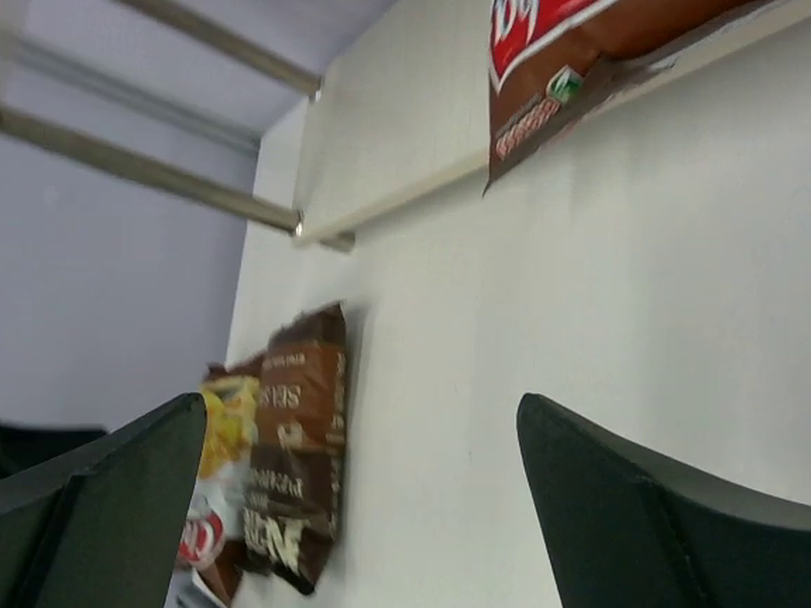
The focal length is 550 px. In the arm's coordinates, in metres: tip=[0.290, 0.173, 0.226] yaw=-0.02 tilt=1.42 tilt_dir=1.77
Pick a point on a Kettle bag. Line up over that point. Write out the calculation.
Kettle bag: at (296, 454)
Going straight down, the gripper lands at: (733, 479)
Error right in the image ≈ -0.330 m
Error up in the image ≈ 0.067 m
Image right, in the arm's axes = (cos(yaw), sin(yaw)) = (cos(-0.02), sin(-0.02)) = (1.000, -0.020)
Image up, in the arm's axes = (-sin(yaw), cos(yaw)) = (0.020, 1.000)
Move = error right × image right + error up × image up = -0.330 × (1.000, -0.020) + 0.067 × (0.020, 1.000) = (-0.329, 0.074) m
Goal = tip + move = (0.290, 0.173) + (-0.329, 0.074) = (-0.039, 0.247) m
Length of the move = √((-0.329)² + 0.074²) = 0.337 m
Lined up before moving (within 0.02 m)? 0.337 ≥ 0.02, so no
